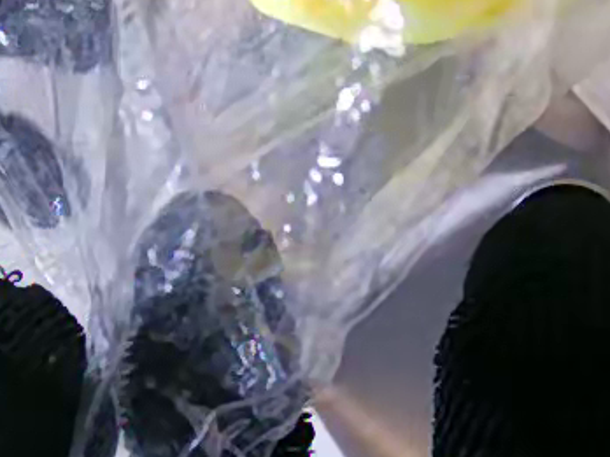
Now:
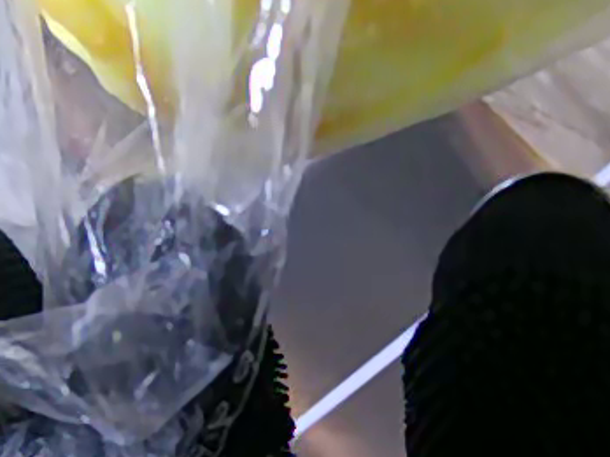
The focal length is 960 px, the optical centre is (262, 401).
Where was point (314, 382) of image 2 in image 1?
hidden
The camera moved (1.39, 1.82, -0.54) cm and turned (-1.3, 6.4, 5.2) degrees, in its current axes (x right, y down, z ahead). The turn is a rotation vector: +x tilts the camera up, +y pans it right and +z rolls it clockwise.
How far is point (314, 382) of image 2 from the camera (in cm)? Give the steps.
Match in image 1: hidden, so can't triangulate
Estimated depth: about 52.9 cm
